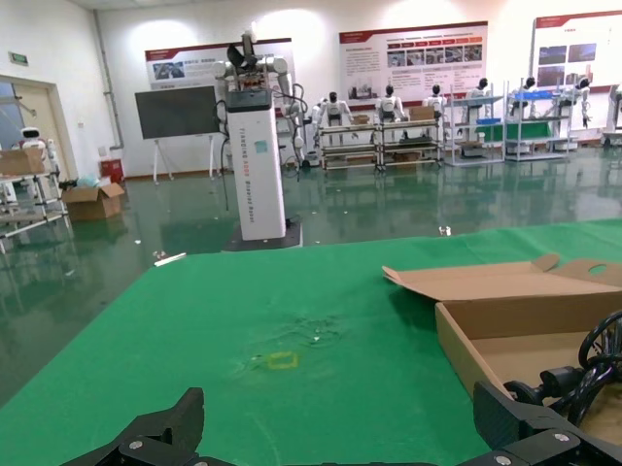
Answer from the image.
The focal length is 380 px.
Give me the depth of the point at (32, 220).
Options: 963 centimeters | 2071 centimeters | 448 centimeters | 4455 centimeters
448 centimeters
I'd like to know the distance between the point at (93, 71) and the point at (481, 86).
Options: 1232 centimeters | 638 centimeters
638 centimeters
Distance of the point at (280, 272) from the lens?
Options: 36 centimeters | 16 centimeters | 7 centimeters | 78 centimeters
78 centimeters
